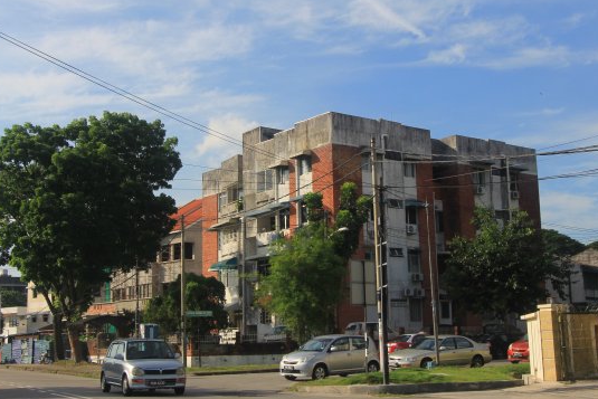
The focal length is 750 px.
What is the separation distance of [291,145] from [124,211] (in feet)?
39.9

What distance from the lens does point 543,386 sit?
21.6 m

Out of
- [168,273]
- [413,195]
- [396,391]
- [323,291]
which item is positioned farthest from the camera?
[168,273]

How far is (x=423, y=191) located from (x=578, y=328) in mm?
29651

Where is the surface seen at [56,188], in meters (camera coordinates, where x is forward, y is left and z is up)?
(43.88, 13.92, 0.65)

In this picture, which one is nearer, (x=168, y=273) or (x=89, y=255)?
(x=89, y=255)

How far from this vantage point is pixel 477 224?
166 ft

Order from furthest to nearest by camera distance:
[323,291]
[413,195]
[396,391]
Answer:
[413,195], [323,291], [396,391]

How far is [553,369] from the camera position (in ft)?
72.1

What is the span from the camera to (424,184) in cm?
5150

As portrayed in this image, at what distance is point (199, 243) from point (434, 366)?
132 ft

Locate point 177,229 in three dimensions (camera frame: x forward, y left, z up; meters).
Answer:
(66.28, 10.61, -2.63)

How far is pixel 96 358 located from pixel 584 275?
137 feet

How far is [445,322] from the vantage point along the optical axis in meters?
50.8

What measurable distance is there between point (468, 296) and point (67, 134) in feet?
88.3

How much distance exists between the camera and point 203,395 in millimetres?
22546

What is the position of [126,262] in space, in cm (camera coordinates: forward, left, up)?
(4761, 1073, -390)

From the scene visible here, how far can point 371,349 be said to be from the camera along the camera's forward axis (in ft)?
93.6

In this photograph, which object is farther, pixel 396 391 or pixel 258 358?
pixel 258 358

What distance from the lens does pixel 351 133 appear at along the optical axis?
4894 centimetres

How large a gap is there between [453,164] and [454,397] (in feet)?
119

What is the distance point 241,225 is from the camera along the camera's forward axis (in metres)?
55.6

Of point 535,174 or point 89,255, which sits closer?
point 89,255
